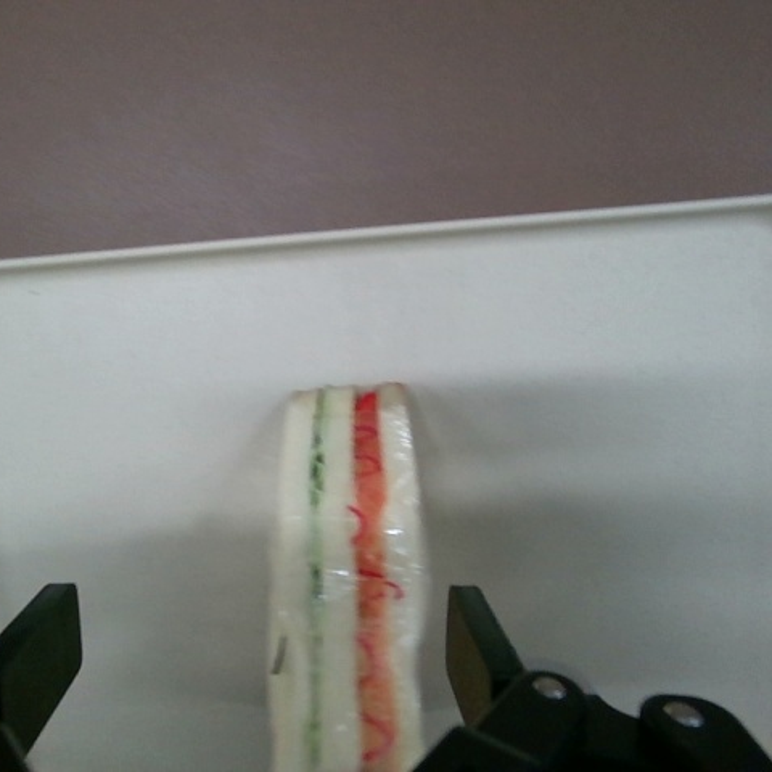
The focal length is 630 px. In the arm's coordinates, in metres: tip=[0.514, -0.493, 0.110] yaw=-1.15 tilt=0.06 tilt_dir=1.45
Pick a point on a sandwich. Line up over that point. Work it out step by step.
Sandwich: at (348, 549)
Spot straight below the gripper: (280, 547)
Error right in the picture ~ 0.021 m
Error up in the picture ~ 0.002 m
Picture right, in the arm's axes = (cos(yaw), sin(yaw)) = (cos(-1.15), sin(-1.15)) = (0.408, -0.913)
Picture up, in the arm's axes = (-sin(yaw), cos(yaw)) = (0.913, 0.408)
Move = error right * picture right + error up * picture up = 0.021 * (0.408, -0.913) + 0.002 * (0.913, 0.408) = (0.010, -0.018) m
New position = tip + move = (0.514, -0.493) + (0.010, -0.018) = (0.524, -0.511) m
Distance to move = sqrt(0.010**2 + (-0.018)**2) = 0.021 m
Lined up already (within 0.02 m)? 0.021 >= 0.02, so no
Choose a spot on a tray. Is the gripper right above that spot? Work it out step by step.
Tray: at (118, 404)
Spot straight below the gripper: (280, 547)
Error right in the picture ~ -0.076 m
Error up in the picture ~ 0.035 m
Picture right, in the arm's axes = (cos(yaw), sin(yaw)) = (cos(-1.15), sin(-1.15)) = (0.408, -0.913)
Picture up, in the arm's axes = (-sin(yaw), cos(yaw)) = (0.913, 0.408)
Move = error right * picture right + error up * picture up = -0.076 * (0.408, -0.913) + 0.035 * (0.913, 0.408) = (0.001, 0.084) m
New position = tip + move = (0.514, -0.493) + (0.001, 0.084) = (0.515, -0.409) m
Distance to move = sqrt(0.001**2 + 0.084**2) = 0.084 m
Lined up (within 0.02 m)? 0.084 >= 0.02, so no
